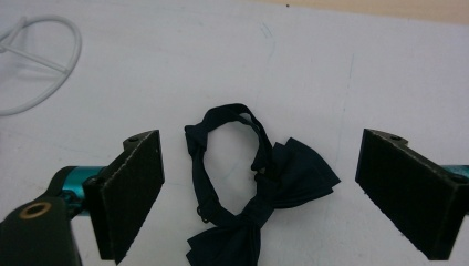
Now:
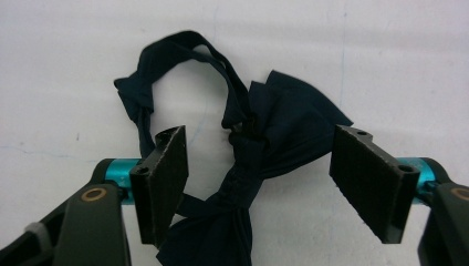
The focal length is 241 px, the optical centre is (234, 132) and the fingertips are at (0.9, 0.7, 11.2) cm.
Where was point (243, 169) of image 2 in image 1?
[261, 198]
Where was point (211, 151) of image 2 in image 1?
[240, 185]
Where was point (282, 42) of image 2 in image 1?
[300, 121]
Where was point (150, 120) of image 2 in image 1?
[204, 156]
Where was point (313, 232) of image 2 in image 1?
[305, 257]
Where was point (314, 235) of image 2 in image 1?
[306, 260]
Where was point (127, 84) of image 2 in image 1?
[193, 130]
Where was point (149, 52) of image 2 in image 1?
[211, 112]
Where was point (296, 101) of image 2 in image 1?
[304, 160]
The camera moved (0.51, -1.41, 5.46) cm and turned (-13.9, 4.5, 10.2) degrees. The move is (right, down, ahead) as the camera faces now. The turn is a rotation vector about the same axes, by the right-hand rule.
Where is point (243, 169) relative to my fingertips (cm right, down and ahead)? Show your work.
In image 1: (261, 198)
Lens distortion: small
Corrected for the turn = (261, 198) rotated by (13.9, -4.5, -10.2) degrees = (247, 134)
Shift in y = 134 - 169 = -35 px
Pixels from centre = 134 - 132 = 2 px
Depth = (focal length × move down - pixels from centre × move ahead) / shift = (241 × (-1.41) - 2 × 5.46) / (-35) = (-339.81 - 10.92) / (-35) = -350.73 / (-35) = 10.0 cm
Right of the camera = (x - centre x) × depth / focal length = (243 - 234) × 10.0 / 241 = 0.4 cm
Down from the camera = (y - centre y) × depth / focal length = (169 - 132) × 10.0 / 241 = 1.5 cm
Offset = (right, down, depth) - fingertips = (0.4, 1.5, 10.0) - (0.9, 0.7, 11.2) = (-0.5, 0.8, -1.2) cm
If I closed now, would that point be between the fingertips? yes
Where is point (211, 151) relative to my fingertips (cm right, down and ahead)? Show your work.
In image 1: (240, 185)
Lens distortion: small
Corrected for the turn = (240, 185) rotated by (13.9, -4.5, -10.2) degrees = (225, 126)
Shift in y = 126 - 151 = -25 px
Pixels from centre = 126 - 132 = -6 px
Depth = (focal length × move down - pixels from centre × move ahead) / shift = (241 × (-1.41) - (-6) × 5.46) / (-25) = (-339.81 - (-32.76)) / (-25) = -307.05 / (-25) = 12.3 cm
Right of the camera = (x - centre x) × depth / focal length = (211 - 234) × 12.3 / 241 = -1.2 cm
Down from the camera = (y - centre y) × depth / focal length = (151 - 132) × 12.3 / 241 = 1.0 cm
Offset = (right, down, depth) - fingertips = (-1.2, 1.0, 12.3) - (0.9, 0.7, 11.2) = (-2.1, 0.3, 1.1) cm
If I closed now, would that point be between the fingertips? maybe
